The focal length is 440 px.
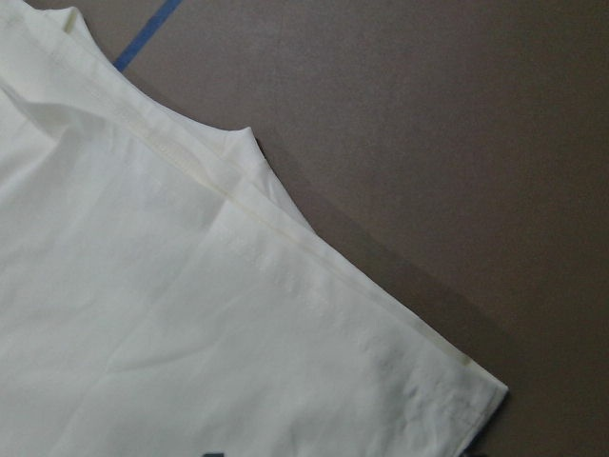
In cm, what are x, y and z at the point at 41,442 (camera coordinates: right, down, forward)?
(-14.1, 11.5, 23.4)

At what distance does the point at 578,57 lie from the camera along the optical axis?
0.201 metres

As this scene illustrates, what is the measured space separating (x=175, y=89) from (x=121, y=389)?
0.172m

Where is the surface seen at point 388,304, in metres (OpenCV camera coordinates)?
(0.038, 0.036, 0.203)

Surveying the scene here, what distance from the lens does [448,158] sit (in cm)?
21.0

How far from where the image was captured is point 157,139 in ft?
0.842

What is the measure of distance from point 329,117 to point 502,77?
86 millimetres

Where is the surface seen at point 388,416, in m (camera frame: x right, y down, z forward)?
(0.037, 0.084, 0.195)

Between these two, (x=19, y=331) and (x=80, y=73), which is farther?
(x=80, y=73)

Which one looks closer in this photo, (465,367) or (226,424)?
(465,367)

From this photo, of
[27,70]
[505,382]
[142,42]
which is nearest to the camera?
[505,382]

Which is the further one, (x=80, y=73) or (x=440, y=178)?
(x=80, y=73)

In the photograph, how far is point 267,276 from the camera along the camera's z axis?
0.729 feet

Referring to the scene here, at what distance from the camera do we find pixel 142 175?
0.251m

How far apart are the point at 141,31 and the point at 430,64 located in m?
0.183

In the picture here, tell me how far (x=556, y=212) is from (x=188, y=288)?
0.181 metres

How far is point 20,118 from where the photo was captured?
289 mm

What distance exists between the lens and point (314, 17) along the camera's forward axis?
9.66 inches

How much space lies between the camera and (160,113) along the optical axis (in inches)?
10.23

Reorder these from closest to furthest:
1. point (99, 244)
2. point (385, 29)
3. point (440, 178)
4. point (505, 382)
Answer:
point (505, 382), point (440, 178), point (385, 29), point (99, 244)

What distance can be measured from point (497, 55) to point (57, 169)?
0.256 m

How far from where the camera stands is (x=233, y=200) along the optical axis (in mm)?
233

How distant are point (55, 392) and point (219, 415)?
0.099 metres
